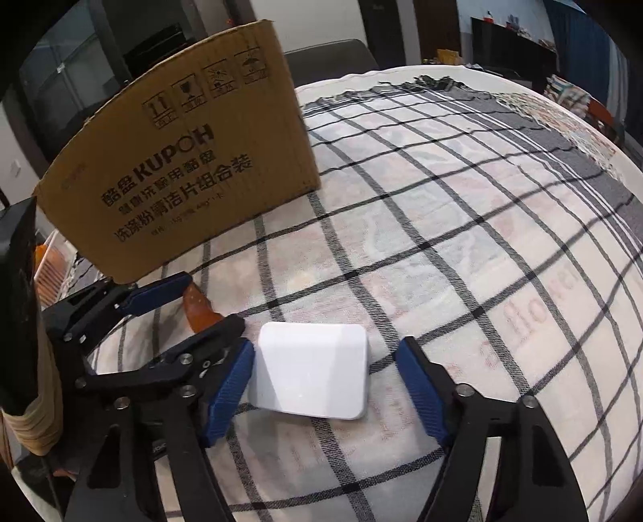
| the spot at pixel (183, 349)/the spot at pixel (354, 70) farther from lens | spot at pixel (354, 70) |
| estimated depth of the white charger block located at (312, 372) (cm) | 10.3 |
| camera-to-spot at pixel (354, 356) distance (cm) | 10.3 |
